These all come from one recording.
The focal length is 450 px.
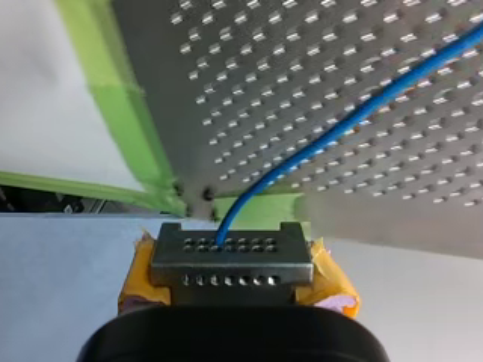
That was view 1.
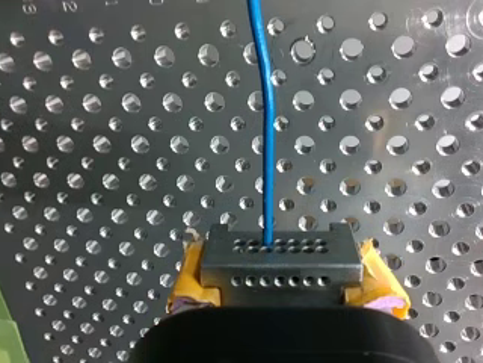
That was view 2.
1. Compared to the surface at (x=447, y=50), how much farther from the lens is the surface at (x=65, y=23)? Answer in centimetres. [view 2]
3.5 cm.
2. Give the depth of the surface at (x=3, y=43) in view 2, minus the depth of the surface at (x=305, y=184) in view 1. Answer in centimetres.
-13.8 cm.
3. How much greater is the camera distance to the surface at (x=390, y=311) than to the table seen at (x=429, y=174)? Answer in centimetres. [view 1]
27.1 cm.
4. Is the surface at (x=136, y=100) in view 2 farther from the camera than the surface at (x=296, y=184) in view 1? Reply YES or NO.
NO.
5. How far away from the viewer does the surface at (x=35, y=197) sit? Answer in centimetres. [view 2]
25.4 cm.
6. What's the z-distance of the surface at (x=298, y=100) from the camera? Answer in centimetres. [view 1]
29.6 cm.
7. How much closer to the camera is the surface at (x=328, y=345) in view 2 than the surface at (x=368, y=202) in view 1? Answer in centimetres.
27.9 cm.
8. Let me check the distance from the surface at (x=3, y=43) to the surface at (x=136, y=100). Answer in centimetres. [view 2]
6.6 cm.
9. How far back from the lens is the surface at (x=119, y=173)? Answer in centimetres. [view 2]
23.3 cm.
